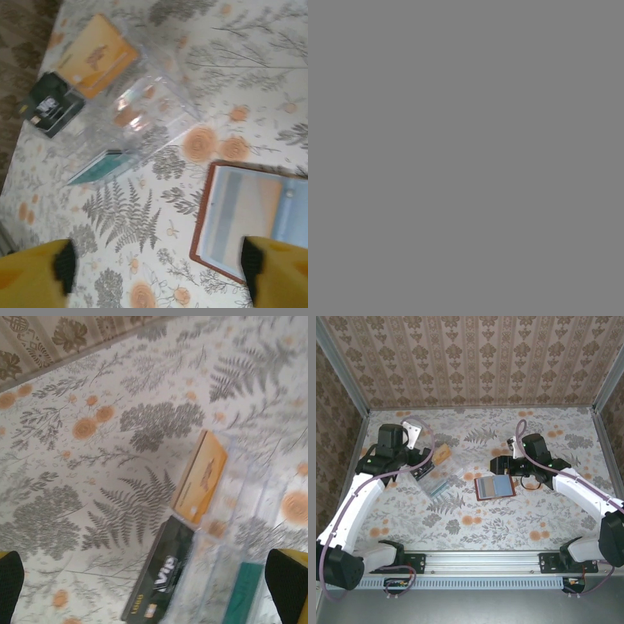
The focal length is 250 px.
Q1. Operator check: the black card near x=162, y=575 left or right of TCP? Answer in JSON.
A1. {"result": "right"}

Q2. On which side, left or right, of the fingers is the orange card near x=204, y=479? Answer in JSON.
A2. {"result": "right"}

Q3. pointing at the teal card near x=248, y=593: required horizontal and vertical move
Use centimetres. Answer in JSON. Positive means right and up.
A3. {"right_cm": 11.8, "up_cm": -16.7}

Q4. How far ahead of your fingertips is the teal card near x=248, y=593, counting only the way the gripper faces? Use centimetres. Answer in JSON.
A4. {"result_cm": 11.6}

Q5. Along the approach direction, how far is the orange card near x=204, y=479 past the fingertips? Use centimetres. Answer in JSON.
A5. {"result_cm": 14.5}

